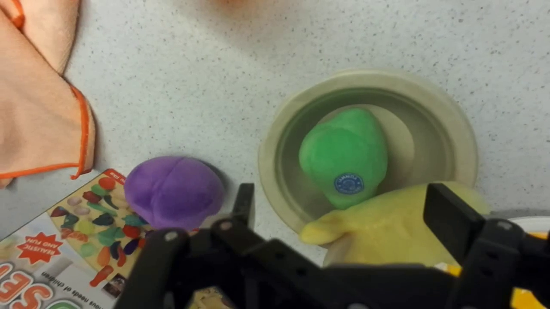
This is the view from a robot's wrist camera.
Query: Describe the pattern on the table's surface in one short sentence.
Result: The pale surface is covered in small dark speckles.
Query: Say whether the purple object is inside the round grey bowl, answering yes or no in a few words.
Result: No, it's outside the bowl.
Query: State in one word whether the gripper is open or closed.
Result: Open
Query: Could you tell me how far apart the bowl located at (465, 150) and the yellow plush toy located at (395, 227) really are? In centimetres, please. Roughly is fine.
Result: Estimated: 8 centimeters.
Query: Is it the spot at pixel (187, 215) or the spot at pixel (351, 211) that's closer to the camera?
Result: The spot at pixel (351, 211) sits closer.
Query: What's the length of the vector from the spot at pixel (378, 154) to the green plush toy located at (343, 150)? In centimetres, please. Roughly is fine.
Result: It's about 2 centimeters.
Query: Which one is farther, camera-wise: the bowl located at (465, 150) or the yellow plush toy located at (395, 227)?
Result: The bowl is more distant.
